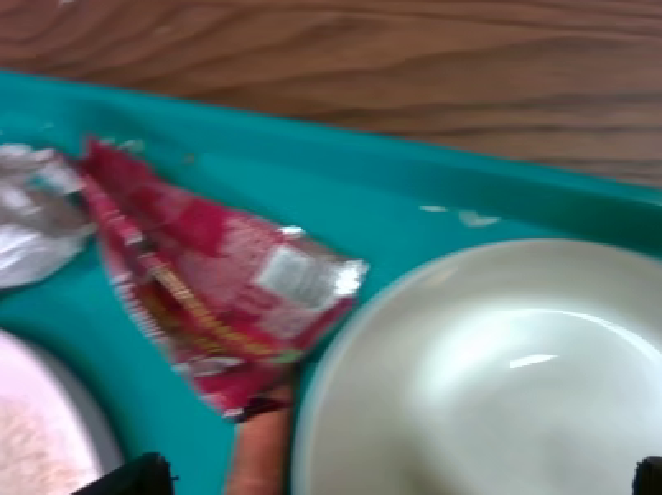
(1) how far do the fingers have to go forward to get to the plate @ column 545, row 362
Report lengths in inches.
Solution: Something like 2.8in.
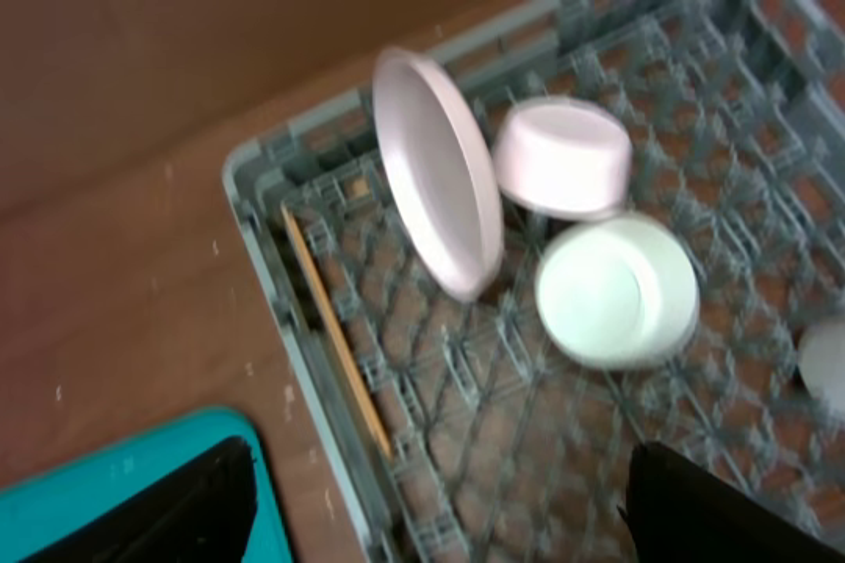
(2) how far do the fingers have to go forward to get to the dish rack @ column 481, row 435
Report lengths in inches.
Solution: Something like 10.9in.
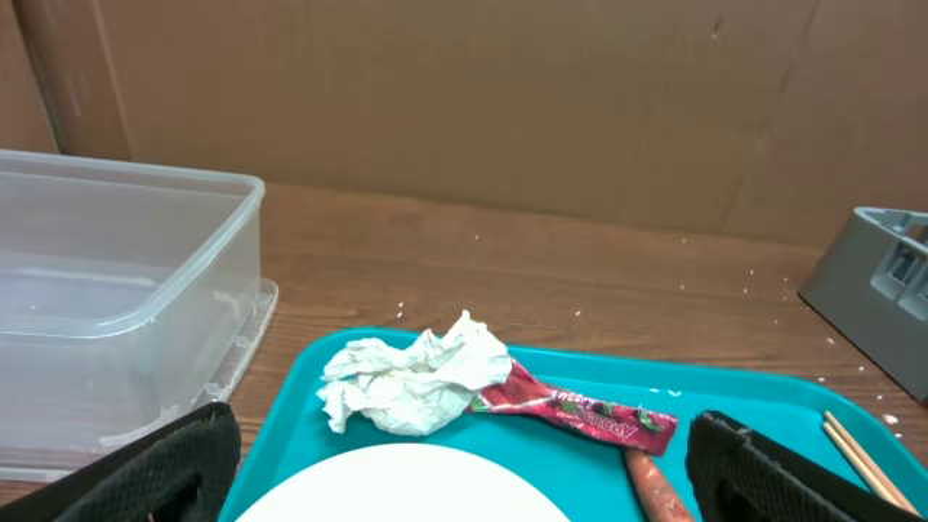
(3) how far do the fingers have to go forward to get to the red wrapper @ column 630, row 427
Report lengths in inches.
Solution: Something like 5.5in.
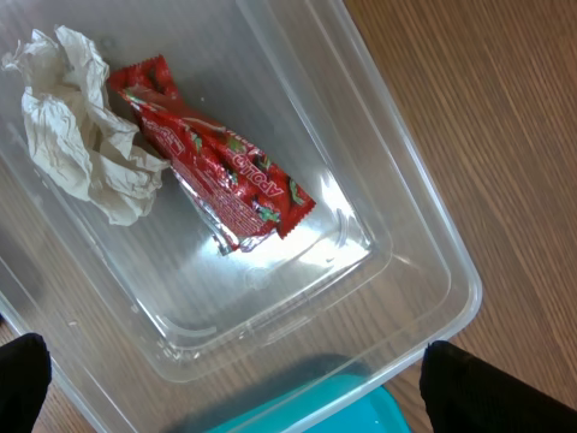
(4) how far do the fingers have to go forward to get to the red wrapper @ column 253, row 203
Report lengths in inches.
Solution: Something like 5.3in.
